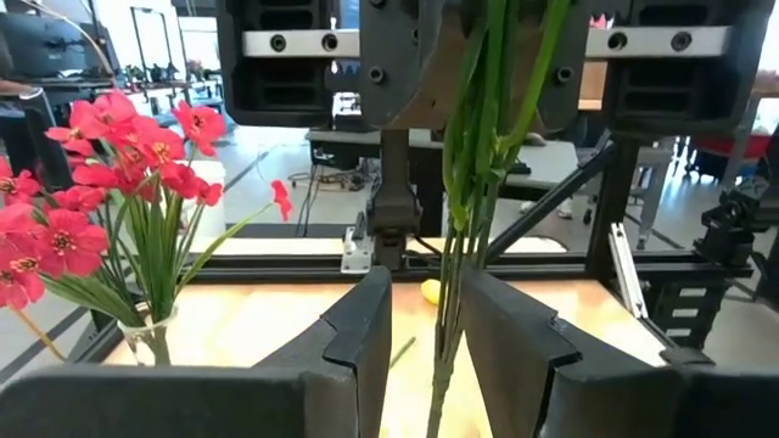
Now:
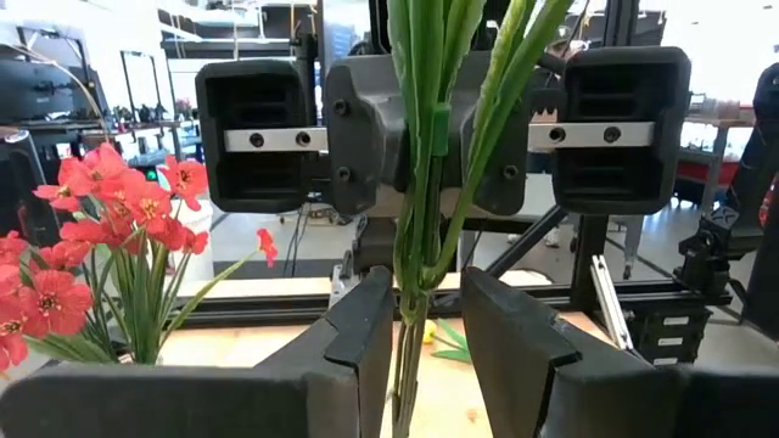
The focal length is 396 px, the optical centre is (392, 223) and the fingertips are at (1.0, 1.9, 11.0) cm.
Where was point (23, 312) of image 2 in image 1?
[38, 250]
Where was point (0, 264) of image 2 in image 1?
[14, 202]
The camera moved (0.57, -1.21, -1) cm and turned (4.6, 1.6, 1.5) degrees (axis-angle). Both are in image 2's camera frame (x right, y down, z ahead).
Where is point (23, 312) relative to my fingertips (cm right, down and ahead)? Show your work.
Same point in image 1: (38, 250)
Lens distortion: small
Corrected for the turn = (38, 250) rotated by (-4.6, -1.6, -1.5) degrees = (15, 293)
Disparity in y = 293 - 312 = -19 px
Pixels from centre = 293 - 223 = 70 px
Depth = (focal length * move down - pixels from centre * move ahead) / disparity = (396 * (-1.21) - 70 * (-1)) / (-19) = (-479.16 - (-70)) / (-19) = -409.16 / (-19) = 21.5 cm
Right of the camera ≈ -20.3 cm
Down from the camera ≈ 4.9 cm
From the fingertips = (right, down, depth) - fingertips = (-20.3, 4.9, 21.5) - (1.0, 1.9, 11.0) = (-21.3, 3.0, 10.5) cm
Would the fingertips close on that exact spot? no
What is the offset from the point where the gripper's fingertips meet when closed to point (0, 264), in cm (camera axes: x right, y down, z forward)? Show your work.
Same point in image 1: (14, 202)
Lens distortion: small
Corrected for the turn = (14, 202) rotated by (-4.6, -1.6, -1.5) degrees = (-8, 244)
Disparity in y = 244 - 264 = -20 px
Pixels from centre = 244 - 223 = 21 px
Depth = (focal length * move down - pixels from centre * move ahead) / disparity = (396 * (-1.21) - 21 * (-1)) / (-20) = (-479.16 - (-21)) / (-20) = -458.16 / (-20) = 22.9 cm
Right of the camera ≈ -23.0 cm
Down from the camera ≈ 2.4 cm
From the fingertips = (right, down, depth) - fingertips = (-23.0, 2.4, 22.9) - (1.0, 1.9, 11.0) = (-24.0, 0.5, 11.9) cm
Would the fingertips close on that exact spot? no
